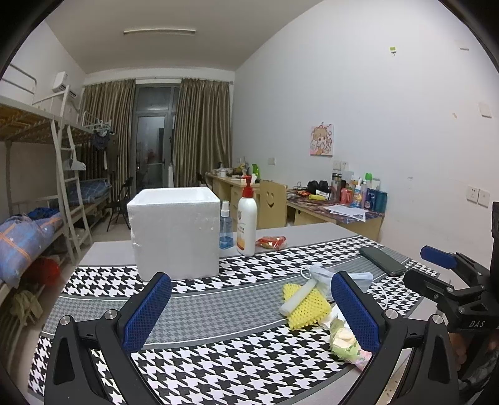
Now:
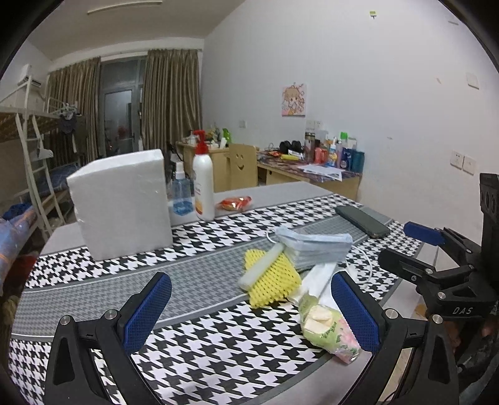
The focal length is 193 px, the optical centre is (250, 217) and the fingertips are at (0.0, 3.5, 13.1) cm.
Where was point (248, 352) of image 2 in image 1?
[287, 363]
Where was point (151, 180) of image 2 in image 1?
[208, 218]
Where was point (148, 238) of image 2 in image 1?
[198, 268]
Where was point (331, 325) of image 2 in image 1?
[353, 342]
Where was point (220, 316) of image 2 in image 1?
[265, 335]
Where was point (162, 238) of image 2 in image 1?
[210, 268]
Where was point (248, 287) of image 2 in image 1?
[288, 313]
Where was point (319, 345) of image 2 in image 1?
[343, 357]
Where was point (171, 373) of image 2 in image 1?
[222, 378]
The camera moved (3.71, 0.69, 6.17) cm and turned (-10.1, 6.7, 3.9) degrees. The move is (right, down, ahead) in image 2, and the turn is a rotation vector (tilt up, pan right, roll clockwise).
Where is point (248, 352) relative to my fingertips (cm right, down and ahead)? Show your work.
In image 1: (287, 363)
Lens distortion: too large to triangulate
Estimated depth ≈ 16.4 cm
Right of the camera ≈ -0.2 cm
Down from the camera ≈ 14.1 cm
From the fingertips = (right, down, depth) − fingertips = (-0.2, 14.1, 16.4) − (0.0, 3.5, 13.1) = (-0.2, 10.6, 3.3) cm
Between the fingers? no
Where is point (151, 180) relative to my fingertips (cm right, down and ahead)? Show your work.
In image 1: (208, 218)
Lens distortion: too large to triangulate
Estimated depth ≈ 26.8 cm
Right of the camera ≈ -15.4 cm
Down from the camera ≈ -5.7 cm
From the fingertips = (right, down, depth) − fingertips = (-15.4, -5.7, 26.8) − (0.0, 3.5, 13.1) = (-15.4, -9.2, 13.7) cm
Between the fingers? no
